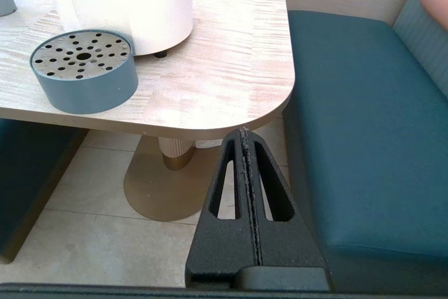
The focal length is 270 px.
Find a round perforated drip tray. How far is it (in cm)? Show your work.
Pixel: (84, 54)
Endpoints: (31, 60), (130, 50)
Apparent span = √((130 − 31)² + (60 − 50)²) = 100 px
Physical span ≈ 11.6 cm
Distance from the camera = focal length × physical span / apparent span = 270 × 11.6 / 100 = 31.3 cm
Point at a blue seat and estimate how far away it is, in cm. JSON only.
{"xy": [385, 145], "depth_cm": 70.3}
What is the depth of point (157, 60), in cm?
40.7
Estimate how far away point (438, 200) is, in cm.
59.9
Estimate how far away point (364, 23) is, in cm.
115.9
